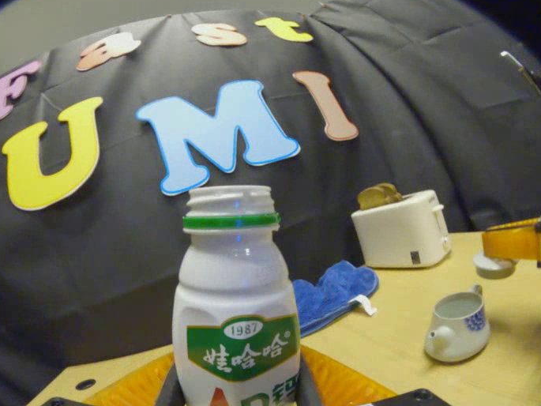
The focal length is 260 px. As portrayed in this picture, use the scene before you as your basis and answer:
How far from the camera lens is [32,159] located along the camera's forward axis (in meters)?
0.473

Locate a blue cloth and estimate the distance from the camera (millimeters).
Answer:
(332, 292), 438 millimeters

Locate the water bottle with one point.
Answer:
(237, 322)

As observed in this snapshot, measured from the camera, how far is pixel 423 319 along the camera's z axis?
29.0 centimetres

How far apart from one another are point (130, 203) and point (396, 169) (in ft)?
2.773

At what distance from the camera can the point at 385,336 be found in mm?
291

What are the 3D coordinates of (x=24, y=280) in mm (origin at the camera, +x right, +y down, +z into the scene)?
(-616, 193, 379)

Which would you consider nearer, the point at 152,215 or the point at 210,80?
the point at 152,215

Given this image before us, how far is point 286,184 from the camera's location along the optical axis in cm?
66.1

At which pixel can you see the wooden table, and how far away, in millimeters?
[399, 354], 234 millimeters

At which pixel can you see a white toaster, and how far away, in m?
(403,230), 0.509 m

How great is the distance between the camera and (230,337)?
0.241ft

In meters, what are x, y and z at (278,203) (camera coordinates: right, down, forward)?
(0.020, 0.001, 0.639)

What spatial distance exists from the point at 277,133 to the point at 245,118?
10.3 centimetres

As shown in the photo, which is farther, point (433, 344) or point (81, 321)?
point (81, 321)

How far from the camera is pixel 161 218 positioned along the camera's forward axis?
1.777 ft

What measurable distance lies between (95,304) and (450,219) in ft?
3.797

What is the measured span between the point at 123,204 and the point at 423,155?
98.1 centimetres

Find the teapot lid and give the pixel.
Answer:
(494, 265)

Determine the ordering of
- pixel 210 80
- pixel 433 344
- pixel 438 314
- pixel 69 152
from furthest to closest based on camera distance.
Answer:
1. pixel 210 80
2. pixel 69 152
3. pixel 438 314
4. pixel 433 344

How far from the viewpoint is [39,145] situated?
0.490 meters

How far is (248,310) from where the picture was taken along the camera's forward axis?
78 mm
